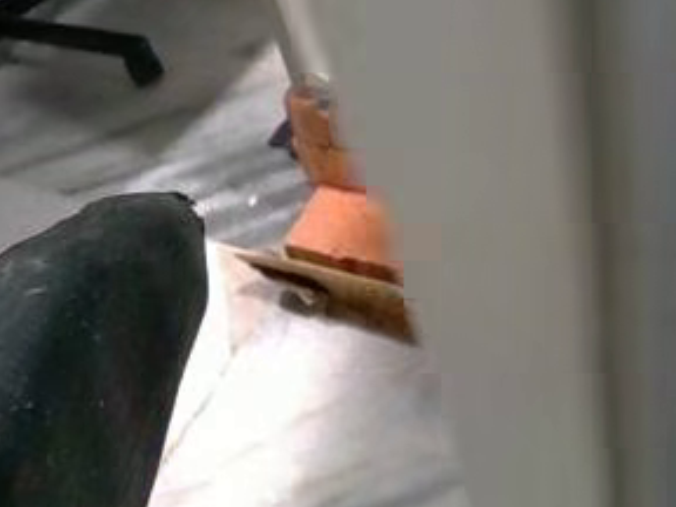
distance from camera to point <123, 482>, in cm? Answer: approximately 8.4 centimeters
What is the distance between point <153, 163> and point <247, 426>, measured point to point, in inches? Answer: approximately 18.0 inches
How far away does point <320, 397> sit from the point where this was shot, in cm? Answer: approximately 101.4 centimeters
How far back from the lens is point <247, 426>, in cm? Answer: approximately 102.0 centimeters
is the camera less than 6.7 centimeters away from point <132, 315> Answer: no
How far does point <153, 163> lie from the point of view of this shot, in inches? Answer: approximately 52.2 inches
